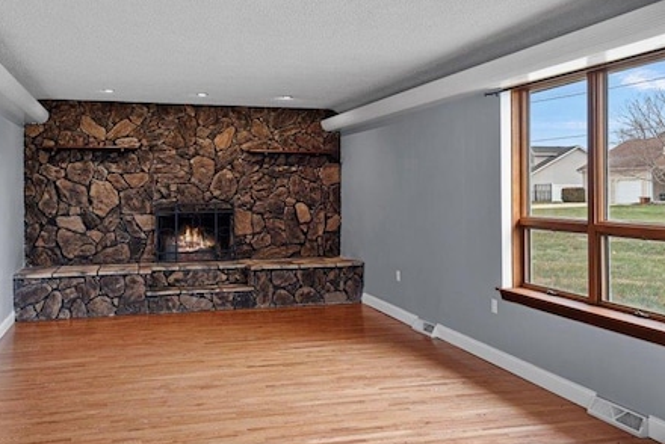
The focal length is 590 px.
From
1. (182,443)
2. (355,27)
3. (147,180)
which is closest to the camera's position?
(182,443)

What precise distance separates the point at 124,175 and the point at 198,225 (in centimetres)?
107

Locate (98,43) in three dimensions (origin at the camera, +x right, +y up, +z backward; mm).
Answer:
(-1625, 1246, -3927)

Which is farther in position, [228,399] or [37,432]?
[228,399]

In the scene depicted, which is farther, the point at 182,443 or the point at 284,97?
the point at 284,97

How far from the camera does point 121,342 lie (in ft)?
16.9

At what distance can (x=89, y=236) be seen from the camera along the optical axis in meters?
6.75

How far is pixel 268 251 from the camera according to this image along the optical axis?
7464mm

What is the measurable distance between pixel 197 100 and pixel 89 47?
99.8 inches

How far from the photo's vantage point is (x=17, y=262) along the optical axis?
19.9ft

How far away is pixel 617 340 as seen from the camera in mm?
3684

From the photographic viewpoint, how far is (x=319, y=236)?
772cm

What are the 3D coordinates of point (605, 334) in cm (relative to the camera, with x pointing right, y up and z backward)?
(165, -68, -377)

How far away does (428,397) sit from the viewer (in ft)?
12.9

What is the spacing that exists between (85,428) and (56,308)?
3133mm

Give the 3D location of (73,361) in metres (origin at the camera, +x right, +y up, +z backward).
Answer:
(-2.04, -1.10, -4.51)

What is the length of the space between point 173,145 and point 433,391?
4.42 metres

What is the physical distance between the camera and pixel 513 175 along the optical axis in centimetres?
469

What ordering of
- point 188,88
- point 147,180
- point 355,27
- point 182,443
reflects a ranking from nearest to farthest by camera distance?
point 182,443, point 355,27, point 188,88, point 147,180

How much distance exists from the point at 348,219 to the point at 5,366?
14.3 feet

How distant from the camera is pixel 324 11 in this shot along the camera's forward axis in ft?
11.1

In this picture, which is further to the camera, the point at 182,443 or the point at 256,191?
the point at 256,191

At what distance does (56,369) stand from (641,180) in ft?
13.8
